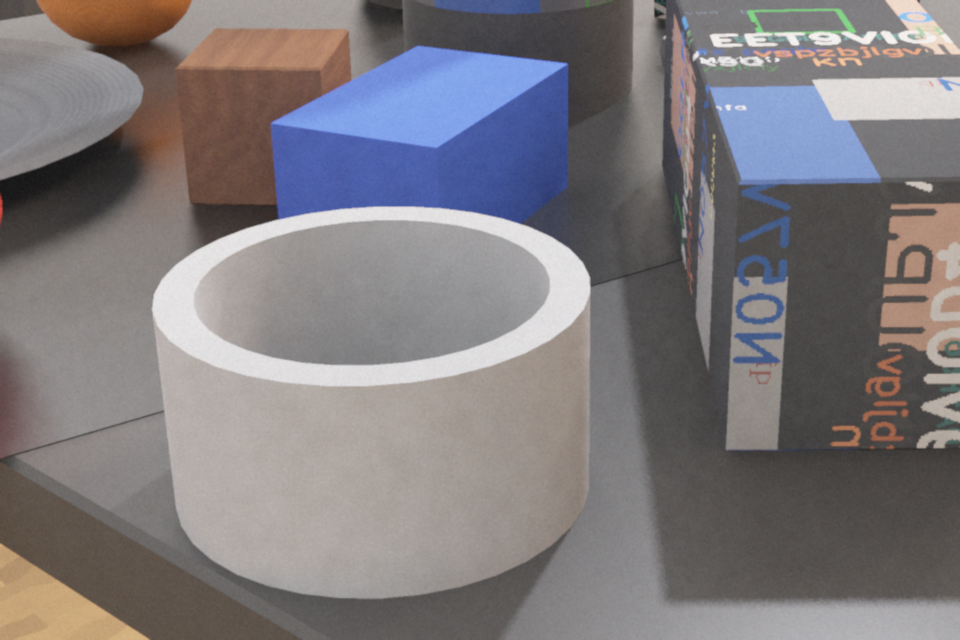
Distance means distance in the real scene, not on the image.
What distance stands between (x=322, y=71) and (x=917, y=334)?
0.723 ft

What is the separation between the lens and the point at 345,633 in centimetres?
31.9

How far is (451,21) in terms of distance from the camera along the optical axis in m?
0.591

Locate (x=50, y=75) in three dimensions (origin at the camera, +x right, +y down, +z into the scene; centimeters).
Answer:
(-16.5, -9.4, 62.9)

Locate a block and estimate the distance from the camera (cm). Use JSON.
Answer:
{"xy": [430, 138], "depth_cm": 45.6}

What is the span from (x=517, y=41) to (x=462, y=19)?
2.1 centimetres

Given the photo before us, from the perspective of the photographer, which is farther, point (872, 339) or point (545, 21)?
point (545, 21)

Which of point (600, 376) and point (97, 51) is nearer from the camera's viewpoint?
point (600, 376)

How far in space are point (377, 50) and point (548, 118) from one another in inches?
7.63

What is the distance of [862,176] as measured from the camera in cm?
35.0

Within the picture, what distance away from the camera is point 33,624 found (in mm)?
1501

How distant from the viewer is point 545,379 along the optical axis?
327 mm

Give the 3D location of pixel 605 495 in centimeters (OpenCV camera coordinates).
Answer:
(2.8, 3.9, 36.3)

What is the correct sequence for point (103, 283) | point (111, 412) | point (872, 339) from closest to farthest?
point (872, 339) → point (111, 412) → point (103, 283)

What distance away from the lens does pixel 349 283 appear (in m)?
0.391

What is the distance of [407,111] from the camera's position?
47.9 cm

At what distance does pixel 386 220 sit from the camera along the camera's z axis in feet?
1.263

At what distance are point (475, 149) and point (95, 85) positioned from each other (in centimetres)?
20.3
